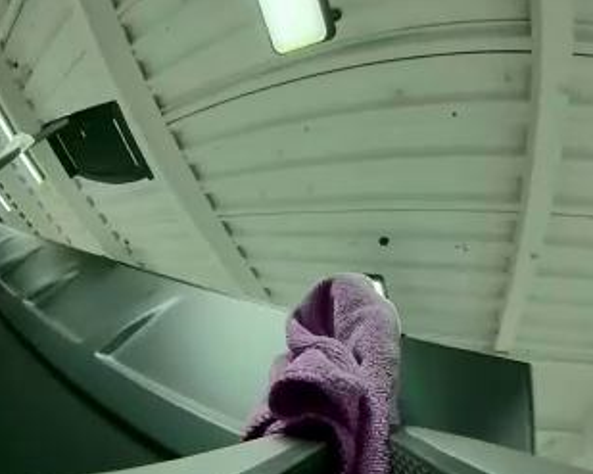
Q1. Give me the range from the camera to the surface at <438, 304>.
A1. roughly 1.77 m

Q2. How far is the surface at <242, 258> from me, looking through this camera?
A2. roughly 2.46 m

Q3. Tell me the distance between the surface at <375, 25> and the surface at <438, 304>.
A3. roughly 1.65 m

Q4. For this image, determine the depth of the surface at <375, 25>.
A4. roughly 1.02 m

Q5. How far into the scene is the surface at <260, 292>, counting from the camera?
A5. roughly 2.64 m

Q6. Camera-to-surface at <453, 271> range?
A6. roughly 1.56 m

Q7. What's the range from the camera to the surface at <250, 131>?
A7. roughly 1.63 m

